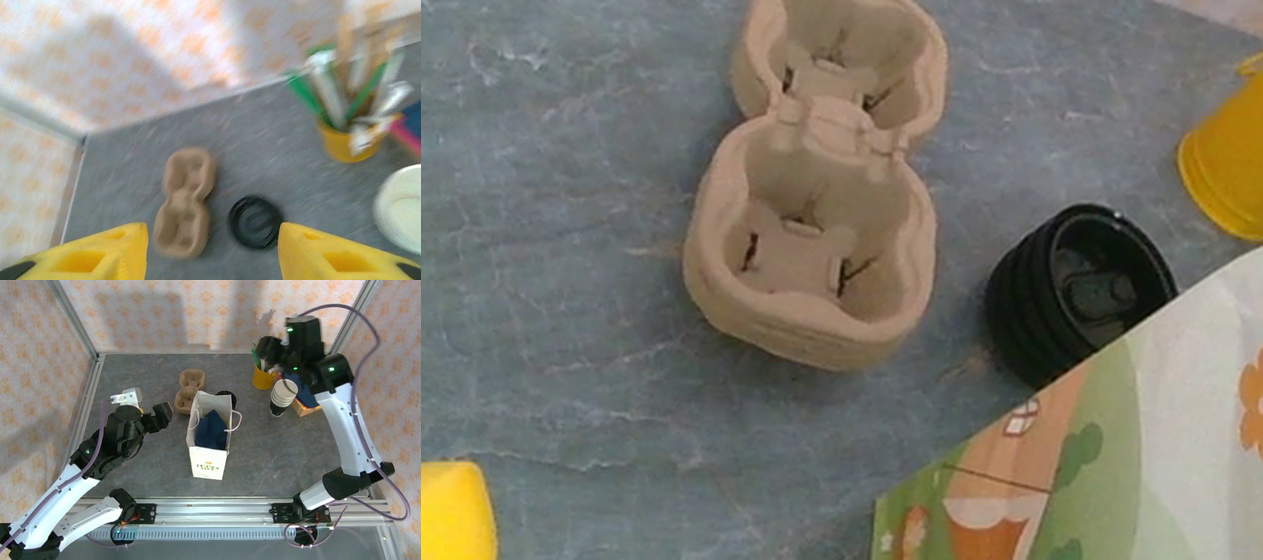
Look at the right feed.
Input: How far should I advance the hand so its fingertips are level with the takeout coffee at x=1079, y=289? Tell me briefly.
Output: 31.5 centimetres forward.
